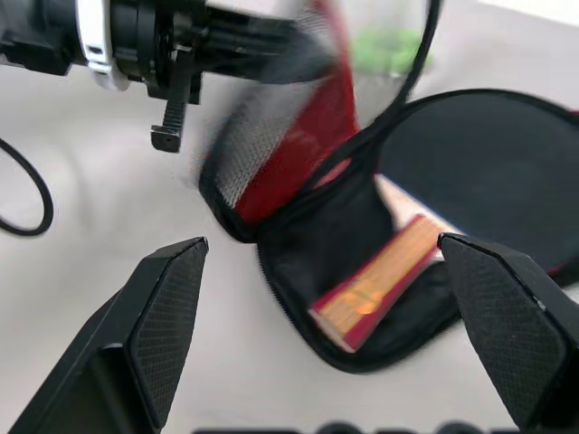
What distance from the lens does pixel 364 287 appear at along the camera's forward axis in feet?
0.705

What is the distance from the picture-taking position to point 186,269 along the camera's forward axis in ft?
0.290

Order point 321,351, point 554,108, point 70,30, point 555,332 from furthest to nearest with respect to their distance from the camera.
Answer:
point 554,108, point 321,351, point 70,30, point 555,332

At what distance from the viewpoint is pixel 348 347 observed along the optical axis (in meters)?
0.198

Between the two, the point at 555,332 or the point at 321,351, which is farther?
the point at 321,351

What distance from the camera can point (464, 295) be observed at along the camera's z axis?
0.093 meters

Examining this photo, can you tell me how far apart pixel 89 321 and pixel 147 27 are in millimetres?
141

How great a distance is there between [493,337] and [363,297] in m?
0.135

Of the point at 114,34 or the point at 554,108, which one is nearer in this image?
the point at 114,34

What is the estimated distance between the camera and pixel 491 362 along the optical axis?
0.079 meters

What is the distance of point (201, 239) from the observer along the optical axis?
10.5cm

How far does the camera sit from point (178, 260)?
8.3 centimetres

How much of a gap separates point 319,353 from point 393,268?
2.74 inches

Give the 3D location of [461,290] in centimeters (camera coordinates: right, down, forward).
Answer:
(4.7, 2.0, 9.5)

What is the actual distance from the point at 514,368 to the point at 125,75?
19.5 cm

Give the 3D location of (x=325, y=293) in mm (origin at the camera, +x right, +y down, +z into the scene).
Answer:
(25, 47, 220)

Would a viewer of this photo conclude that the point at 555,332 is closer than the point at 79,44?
Yes

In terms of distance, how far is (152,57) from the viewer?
165mm

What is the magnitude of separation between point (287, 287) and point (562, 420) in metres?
0.170

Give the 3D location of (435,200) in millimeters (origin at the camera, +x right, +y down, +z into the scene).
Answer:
(114, -12, 270)

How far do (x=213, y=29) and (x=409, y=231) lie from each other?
169 millimetres

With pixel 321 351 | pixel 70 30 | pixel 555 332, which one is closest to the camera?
pixel 555 332

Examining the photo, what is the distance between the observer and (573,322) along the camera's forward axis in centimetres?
6.1
